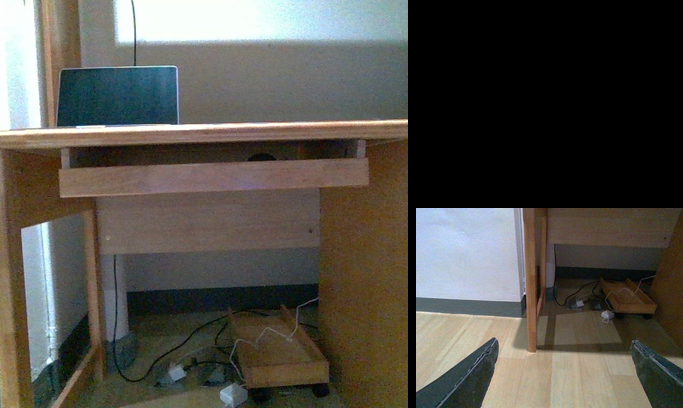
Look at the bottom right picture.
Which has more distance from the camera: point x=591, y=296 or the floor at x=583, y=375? point x=591, y=296
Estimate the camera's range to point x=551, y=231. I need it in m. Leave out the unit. 0.944
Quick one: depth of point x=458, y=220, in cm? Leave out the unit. 84.3
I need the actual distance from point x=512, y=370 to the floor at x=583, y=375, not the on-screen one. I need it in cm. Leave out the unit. 29.0
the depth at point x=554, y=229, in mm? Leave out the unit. 938
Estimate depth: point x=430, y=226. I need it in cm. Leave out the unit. 86.4
